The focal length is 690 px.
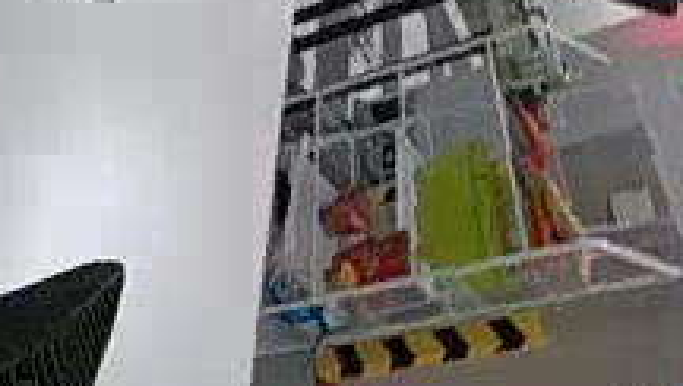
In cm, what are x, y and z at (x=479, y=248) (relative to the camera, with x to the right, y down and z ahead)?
(33.0, 12.9, 164.0)

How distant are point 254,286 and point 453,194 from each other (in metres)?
1.122

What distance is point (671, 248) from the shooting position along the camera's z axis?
2107 millimetres

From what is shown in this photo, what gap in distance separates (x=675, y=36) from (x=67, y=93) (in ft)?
8.594

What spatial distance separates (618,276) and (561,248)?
2.480ft

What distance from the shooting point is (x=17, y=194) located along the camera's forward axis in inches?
18.59

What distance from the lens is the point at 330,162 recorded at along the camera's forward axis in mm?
2746

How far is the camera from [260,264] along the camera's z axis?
0.734 meters

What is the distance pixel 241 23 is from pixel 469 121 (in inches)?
65.87

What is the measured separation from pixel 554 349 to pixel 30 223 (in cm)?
209.1

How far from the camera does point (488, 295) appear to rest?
5.852 feet

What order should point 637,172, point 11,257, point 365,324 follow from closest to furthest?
point 11,257, point 365,324, point 637,172

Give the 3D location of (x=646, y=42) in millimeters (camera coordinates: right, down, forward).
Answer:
(1217, -596, 2624)

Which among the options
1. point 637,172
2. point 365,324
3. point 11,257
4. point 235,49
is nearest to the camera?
point 11,257

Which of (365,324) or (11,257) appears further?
(365,324)

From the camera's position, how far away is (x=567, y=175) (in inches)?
96.02

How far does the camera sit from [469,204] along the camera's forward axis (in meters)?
1.719

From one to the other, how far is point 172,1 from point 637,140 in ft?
6.812

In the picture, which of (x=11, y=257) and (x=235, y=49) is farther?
(x=235, y=49)

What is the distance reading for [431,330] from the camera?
2.331m

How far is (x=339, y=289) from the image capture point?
1825mm

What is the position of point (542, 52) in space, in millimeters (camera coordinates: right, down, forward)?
(578, -404, 1916)
